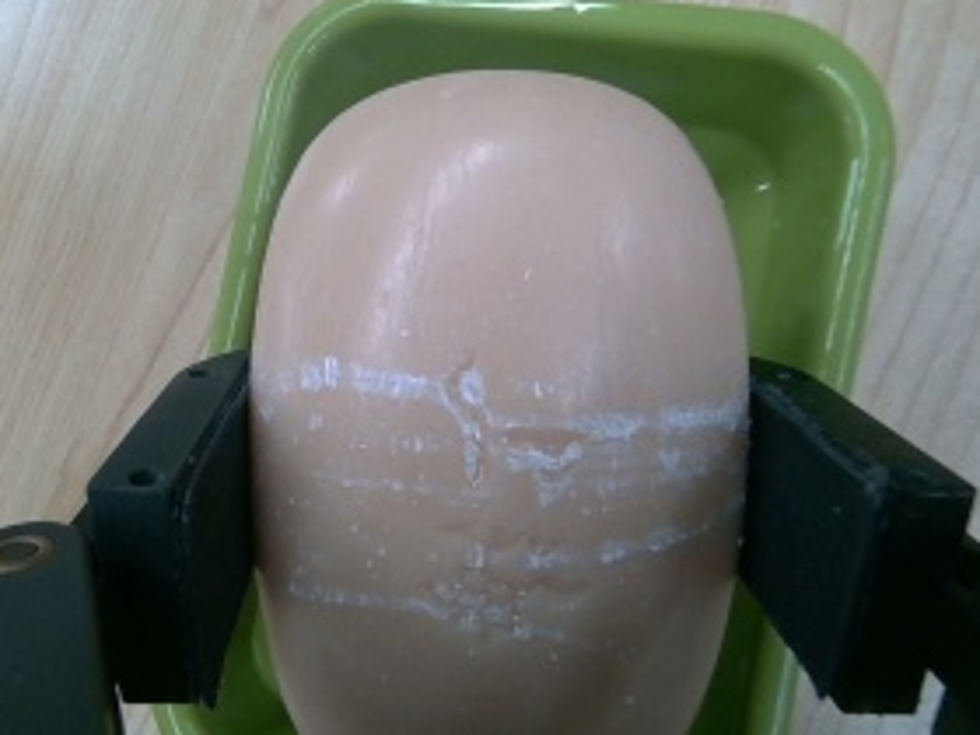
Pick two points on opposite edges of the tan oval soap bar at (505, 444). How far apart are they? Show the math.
Actual span ≈ 5.0 cm
Edges: (253, 444), (743, 444)
Span in pixels = 743 - 253 = 490 px
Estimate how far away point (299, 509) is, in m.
0.075
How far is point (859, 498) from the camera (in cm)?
6.8
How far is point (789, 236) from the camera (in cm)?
11.5
